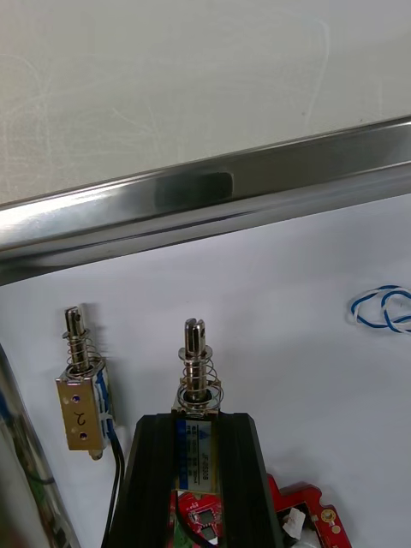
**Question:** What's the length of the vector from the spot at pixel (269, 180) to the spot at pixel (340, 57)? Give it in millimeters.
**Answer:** 61 mm.

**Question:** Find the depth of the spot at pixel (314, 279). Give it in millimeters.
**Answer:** 126 mm.

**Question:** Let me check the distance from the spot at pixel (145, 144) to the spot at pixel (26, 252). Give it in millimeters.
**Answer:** 53 mm.

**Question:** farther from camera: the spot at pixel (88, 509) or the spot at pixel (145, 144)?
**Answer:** The spot at pixel (88, 509).

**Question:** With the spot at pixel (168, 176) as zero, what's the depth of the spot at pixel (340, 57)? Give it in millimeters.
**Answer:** 25 mm.

